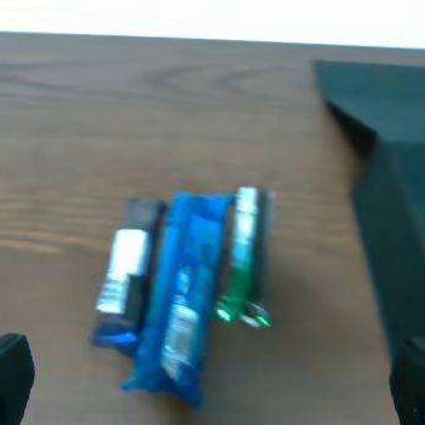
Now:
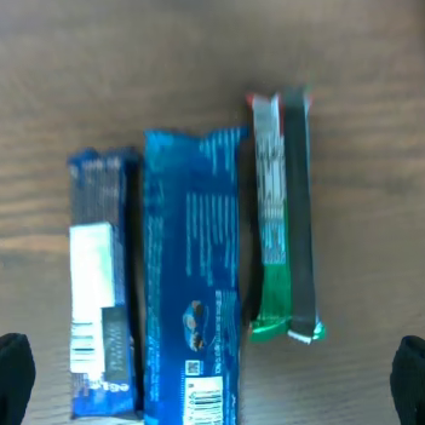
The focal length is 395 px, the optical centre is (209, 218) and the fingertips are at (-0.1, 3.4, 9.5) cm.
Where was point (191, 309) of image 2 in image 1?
[184, 270]
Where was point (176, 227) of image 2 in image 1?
[183, 231]
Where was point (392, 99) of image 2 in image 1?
[324, 204]
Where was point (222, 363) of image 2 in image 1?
[197, 304]
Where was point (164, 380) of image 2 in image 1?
[159, 307]
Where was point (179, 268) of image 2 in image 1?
[181, 250]
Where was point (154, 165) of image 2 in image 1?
[176, 202]
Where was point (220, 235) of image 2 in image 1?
[209, 239]
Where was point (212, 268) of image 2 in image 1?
[200, 252]
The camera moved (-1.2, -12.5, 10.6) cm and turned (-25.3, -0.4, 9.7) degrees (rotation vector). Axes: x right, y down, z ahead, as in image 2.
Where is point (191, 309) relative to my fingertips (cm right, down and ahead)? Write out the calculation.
Same point in image 1: (184, 270)
Lens distortion: small
Without the rotation = (184, 270) rotated by (25.3, 0.4, -9.7) degrees = (180, 96)
Shift in y = 96 - 309 = -213 px
Pixels from centre = 96 - 218 = -122 px
Depth = (focal length * move down - pixels from centre * move ahead) / shift = (395 * (-12.5) - (-122) * 10.6) / (-213) = (-4937.5 - (-1293.2)) / (-213) = -3644.3 / (-213) = 17.1 cm
Right of the camera = (x - centre x) * depth / focal length = (191 - 209) * 17.1 / 395 = -0.8 cm
Down from the camera = (y - centre y) * depth / focal length = (309 - 218) * 17.1 / 395 = 3.9 cm
Offset = (right, down, depth) - fingertips = (-0.8, 3.9, 17.1) - (-0.1, 3.4, 9.5) = (-0.7, 0.5, 7.6) cm
Between the fingers? no
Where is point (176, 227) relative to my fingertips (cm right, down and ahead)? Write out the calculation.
Same point in image 1: (183, 231)
Lens distortion: small
Without the rotation = (183, 231) rotated by (25.3, 0.4, -9.7) degrees = (171, 53)
Shift in y = 53 - 227 = -174 px
Pixels from centre = 53 - 218 = -165 px
Depth = (focal length * move down - pixels from centre * move ahead) / shift = (395 * (-12.5) - (-165) * 10.6) / (-174) = (-4937.5 - (-1749)) / (-174) = -3188.5 / (-174) = 18.3 cm
Right of the camera = (x - centre x) * depth / focal length = (176 - 209) * 18.3 / 395 = -1.5 cm
Down from the camera = (y - centre y) * depth / focal length = (227 - 218) * 18.3 / 395 = 0.4 cm
Offset = (right, down, depth) - fingertips = (-1.5, 0.4, 18.3) - (-0.1, 3.4, 9.5) = (-1.4, -3.0, 8.8) cm
Between the fingers? no
